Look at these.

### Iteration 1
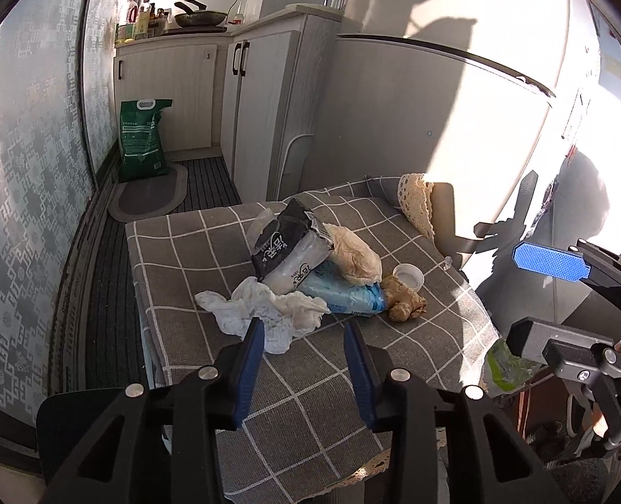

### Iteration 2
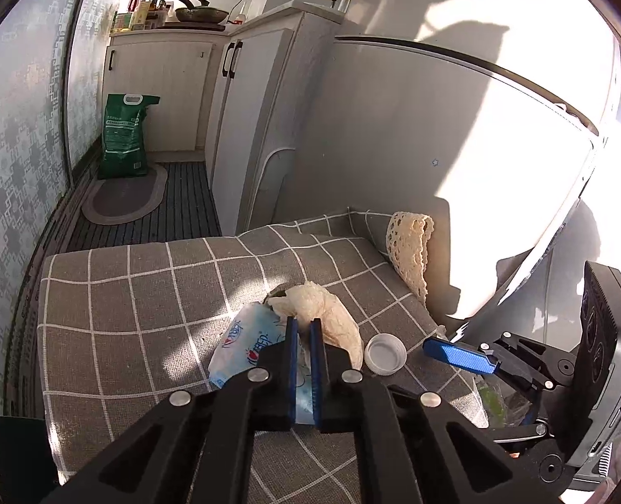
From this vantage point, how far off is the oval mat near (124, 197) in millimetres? About 867 mm.
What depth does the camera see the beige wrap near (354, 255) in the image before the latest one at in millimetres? 187 mm from the camera.
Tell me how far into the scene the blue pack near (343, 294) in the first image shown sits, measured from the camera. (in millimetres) Its depth is about 177 mm.
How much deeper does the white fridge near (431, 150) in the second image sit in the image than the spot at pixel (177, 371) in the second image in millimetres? The white fridge near (431, 150) in the second image is farther by 87 mm.
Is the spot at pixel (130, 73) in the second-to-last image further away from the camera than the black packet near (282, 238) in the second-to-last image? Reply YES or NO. YES
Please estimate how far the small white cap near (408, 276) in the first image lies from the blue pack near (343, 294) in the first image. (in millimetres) roughly 92 mm
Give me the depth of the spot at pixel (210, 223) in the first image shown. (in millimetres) Estimated at 219 mm.
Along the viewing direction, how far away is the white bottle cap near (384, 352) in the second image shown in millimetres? It's about 174 mm away.
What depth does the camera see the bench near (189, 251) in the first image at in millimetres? It's 198 mm away.
